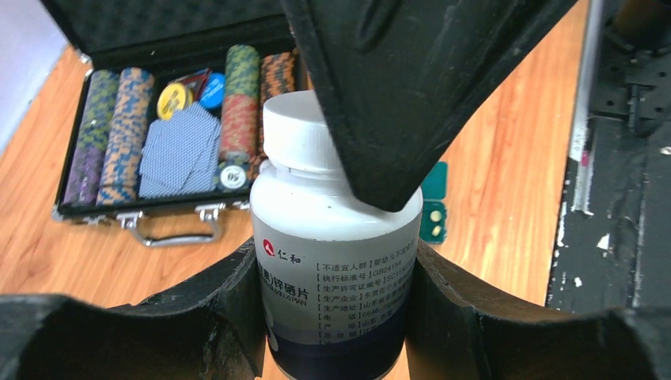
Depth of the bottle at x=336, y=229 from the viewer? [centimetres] Around 7.9 cm
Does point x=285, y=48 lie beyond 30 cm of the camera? Yes
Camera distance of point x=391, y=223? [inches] Around 3.2 in
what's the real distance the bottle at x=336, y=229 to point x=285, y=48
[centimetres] Around 37.2 cm
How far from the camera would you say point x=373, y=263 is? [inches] Around 3.3 in
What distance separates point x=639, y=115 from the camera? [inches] Around 12.7 in
